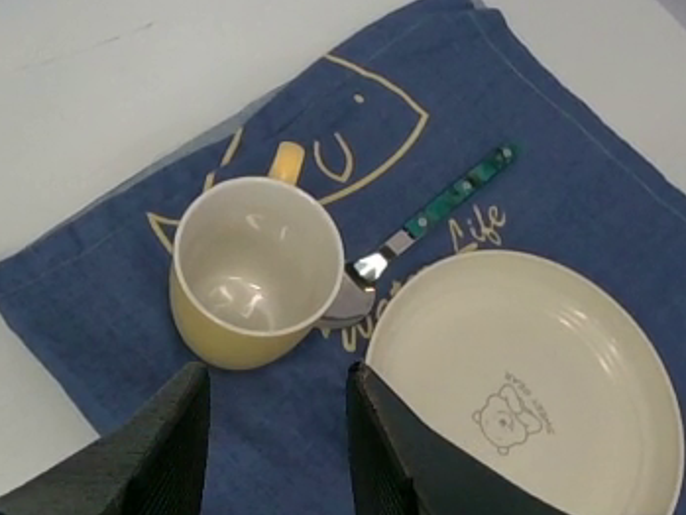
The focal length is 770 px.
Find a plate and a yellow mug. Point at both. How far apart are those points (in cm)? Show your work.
Plate: at (510, 352), depth ≈ 47.3 cm
Yellow mug: at (258, 248), depth ≈ 41.3 cm
Difference in the image plane ≈ 16.4 cm
Depth difference = 47.3 - 41.3 = 6.0 cm
Total distance = √(difference in the image plane² + depth difference²) = √(16.4² + 6.0²) = 17.5 cm
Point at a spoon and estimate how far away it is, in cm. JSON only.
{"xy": [358, 291], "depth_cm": 46.2}
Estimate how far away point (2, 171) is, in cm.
45.9
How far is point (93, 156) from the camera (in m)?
0.475
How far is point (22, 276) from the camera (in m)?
0.431
